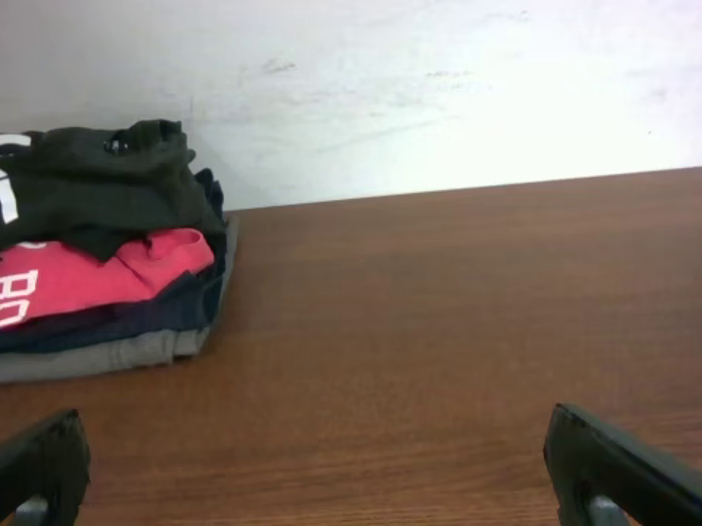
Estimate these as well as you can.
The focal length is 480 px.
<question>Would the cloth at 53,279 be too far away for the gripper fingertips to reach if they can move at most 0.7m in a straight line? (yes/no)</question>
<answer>no</answer>
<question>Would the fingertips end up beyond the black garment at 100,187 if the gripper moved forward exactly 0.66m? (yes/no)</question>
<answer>yes</answer>
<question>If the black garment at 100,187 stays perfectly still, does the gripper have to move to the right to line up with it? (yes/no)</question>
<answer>no</answer>
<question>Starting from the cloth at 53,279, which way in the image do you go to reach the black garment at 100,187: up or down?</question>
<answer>up</answer>
